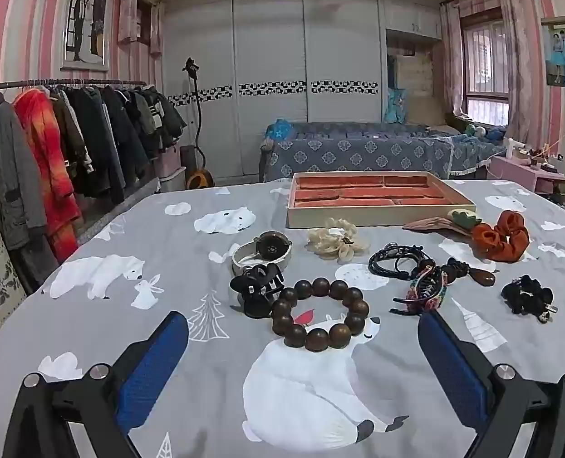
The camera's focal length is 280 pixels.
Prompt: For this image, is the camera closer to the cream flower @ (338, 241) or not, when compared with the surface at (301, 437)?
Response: No.

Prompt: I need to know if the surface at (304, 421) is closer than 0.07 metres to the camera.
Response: No.

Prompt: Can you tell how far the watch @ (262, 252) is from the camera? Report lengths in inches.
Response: 14.6 inches.

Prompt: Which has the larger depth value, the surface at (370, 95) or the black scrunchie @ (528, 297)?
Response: The surface at (370, 95).

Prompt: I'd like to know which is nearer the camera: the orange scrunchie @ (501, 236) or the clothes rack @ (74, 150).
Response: The orange scrunchie.

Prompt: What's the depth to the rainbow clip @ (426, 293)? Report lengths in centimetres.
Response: 24.7 centimetres.

